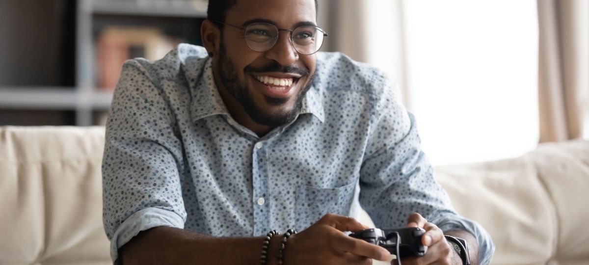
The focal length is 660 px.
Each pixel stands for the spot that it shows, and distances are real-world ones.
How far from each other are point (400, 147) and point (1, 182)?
0.94m

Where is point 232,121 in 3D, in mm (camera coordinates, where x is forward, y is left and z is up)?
(1430, 134, 24)

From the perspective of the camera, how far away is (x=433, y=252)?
44.3 inches

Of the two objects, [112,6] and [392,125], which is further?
[112,6]

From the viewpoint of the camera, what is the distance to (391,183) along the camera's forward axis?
1.48 m

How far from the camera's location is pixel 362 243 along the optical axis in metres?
0.99

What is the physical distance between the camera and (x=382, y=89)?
5.02 ft

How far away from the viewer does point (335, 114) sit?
1.51 metres

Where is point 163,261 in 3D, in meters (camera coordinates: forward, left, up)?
(1.12, 0.22, -0.22)

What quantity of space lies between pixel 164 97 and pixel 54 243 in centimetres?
49

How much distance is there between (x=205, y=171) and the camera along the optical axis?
140 cm

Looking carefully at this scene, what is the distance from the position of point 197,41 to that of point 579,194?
2650mm

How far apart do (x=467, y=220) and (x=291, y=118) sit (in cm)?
42

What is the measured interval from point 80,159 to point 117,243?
1.80ft

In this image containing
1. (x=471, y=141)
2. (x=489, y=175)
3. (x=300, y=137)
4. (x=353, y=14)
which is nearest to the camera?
(x=300, y=137)

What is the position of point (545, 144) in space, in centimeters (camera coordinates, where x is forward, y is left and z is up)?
(213, -81, -4)

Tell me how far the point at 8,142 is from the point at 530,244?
1.38 metres

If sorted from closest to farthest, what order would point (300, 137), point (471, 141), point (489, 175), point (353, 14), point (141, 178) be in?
point (141, 178) < point (300, 137) < point (489, 175) < point (471, 141) < point (353, 14)

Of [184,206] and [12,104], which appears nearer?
[184,206]

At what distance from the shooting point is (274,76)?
1.38 metres

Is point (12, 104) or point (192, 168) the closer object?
point (192, 168)

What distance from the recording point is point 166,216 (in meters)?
1.19

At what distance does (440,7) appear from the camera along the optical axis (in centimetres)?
295
